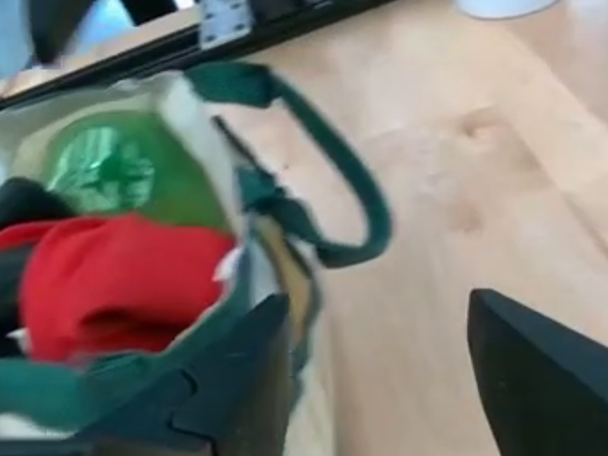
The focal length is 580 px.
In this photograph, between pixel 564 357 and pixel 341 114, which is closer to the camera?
pixel 564 357

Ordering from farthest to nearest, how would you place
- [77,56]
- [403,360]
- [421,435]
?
[77,56] → [403,360] → [421,435]

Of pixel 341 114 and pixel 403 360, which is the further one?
pixel 341 114

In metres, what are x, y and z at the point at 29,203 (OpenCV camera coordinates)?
(-0.103, -0.009, 0.219)

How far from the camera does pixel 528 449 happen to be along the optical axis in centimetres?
8.1

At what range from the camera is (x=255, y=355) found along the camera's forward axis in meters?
0.079

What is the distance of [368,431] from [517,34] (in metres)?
0.329

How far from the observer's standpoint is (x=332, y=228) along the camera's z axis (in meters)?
0.360

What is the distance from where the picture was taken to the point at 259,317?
93 mm

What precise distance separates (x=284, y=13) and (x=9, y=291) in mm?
432

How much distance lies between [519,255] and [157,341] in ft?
0.690

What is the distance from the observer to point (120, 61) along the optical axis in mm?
605

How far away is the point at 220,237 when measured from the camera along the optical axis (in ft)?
0.565

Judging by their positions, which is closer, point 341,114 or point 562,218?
point 562,218

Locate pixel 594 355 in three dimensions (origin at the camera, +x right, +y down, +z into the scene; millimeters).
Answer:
(38, 17, 75)

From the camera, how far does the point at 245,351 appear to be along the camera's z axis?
0.261 ft

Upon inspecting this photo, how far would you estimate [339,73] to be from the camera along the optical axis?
48.3 centimetres

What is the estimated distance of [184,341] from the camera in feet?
0.457

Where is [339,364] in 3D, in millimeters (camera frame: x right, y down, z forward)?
(18, 68, 293)

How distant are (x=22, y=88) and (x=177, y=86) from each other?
518 millimetres

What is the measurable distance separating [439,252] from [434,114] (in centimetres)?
12.6

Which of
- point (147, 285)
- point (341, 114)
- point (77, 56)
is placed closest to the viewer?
point (147, 285)

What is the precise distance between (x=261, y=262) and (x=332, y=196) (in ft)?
0.712
